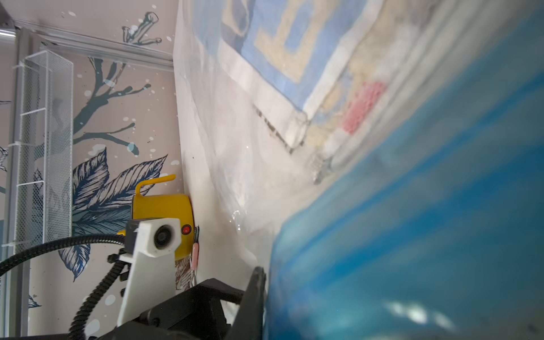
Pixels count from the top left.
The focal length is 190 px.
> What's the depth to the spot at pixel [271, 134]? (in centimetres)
13.8 centimetres.
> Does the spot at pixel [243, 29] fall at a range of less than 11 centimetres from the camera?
Nope.
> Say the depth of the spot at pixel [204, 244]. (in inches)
15.1 inches.
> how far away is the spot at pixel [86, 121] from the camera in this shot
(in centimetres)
56.6 centimetres.
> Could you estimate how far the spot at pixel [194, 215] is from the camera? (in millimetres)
458 millimetres.
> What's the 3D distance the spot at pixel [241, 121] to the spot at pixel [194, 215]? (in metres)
0.348 metres.
